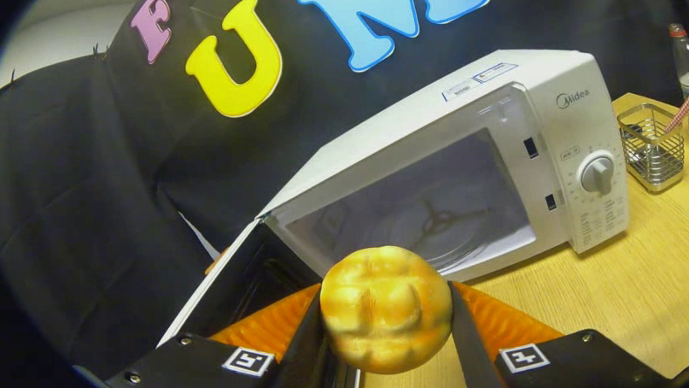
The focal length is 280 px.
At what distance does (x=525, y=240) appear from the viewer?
26.8 cm

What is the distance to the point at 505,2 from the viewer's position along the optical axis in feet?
1.192

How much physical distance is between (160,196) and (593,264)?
1.165 m

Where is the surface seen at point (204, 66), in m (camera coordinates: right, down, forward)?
(-0.420, -0.402, 0.652)

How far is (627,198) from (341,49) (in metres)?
0.608

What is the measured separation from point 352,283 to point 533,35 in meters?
0.620

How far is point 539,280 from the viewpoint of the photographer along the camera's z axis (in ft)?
0.828

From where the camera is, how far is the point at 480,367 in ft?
0.222

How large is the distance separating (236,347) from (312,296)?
0.211ft

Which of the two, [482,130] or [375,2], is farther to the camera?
[375,2]

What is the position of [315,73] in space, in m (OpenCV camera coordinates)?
(-0.076, -0.316, 0.590)

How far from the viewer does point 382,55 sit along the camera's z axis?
52.7cm

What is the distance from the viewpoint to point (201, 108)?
28.18 inches

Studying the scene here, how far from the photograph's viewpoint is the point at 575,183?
188 mm

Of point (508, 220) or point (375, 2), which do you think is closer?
point (508, 220)

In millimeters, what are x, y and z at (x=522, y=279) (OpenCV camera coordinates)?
(207, 122, 270)

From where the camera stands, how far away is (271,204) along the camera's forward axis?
326 mm

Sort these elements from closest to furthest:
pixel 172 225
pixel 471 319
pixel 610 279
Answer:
pixel 471 319 < pixel 610 279 < pixel 172 225

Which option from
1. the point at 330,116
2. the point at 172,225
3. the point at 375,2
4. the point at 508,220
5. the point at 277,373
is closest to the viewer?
the point at 277,373

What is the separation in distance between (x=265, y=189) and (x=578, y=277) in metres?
0.757

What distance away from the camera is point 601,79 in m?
0.129

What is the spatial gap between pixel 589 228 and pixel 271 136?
701 millimetres

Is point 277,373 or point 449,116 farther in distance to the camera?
point 449,116
